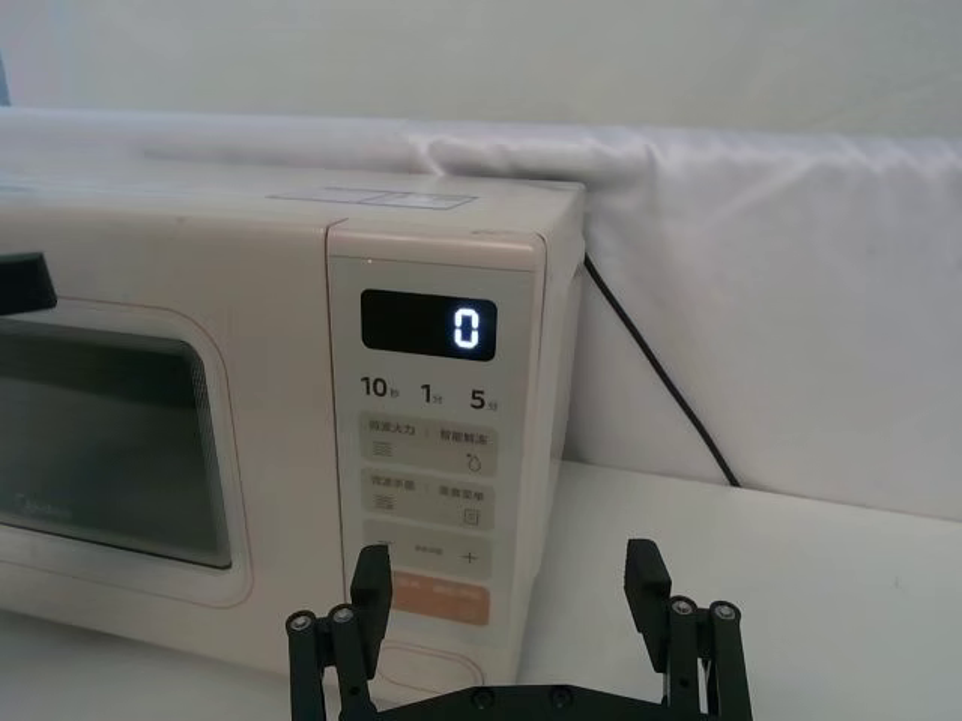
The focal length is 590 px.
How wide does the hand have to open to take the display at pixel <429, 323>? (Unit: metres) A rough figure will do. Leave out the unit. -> 0.02
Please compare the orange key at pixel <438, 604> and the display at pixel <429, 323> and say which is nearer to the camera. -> display
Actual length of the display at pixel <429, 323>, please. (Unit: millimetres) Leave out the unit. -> 52
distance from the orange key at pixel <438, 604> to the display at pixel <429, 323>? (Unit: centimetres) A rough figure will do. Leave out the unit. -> 13
